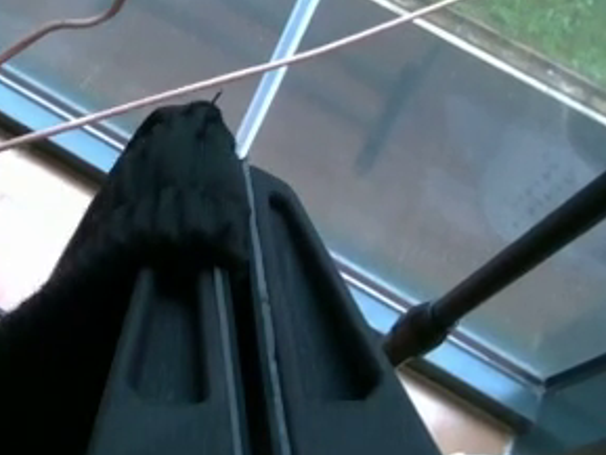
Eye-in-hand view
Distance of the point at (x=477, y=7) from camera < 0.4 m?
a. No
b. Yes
a
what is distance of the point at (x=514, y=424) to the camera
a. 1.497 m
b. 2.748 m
a
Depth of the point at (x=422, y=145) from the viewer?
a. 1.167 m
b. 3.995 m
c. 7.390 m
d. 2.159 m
a
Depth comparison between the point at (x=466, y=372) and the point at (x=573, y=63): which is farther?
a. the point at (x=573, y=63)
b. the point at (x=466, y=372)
b
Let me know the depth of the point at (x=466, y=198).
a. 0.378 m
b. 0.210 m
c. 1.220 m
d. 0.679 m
c
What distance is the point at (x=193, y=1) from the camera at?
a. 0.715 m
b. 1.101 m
b
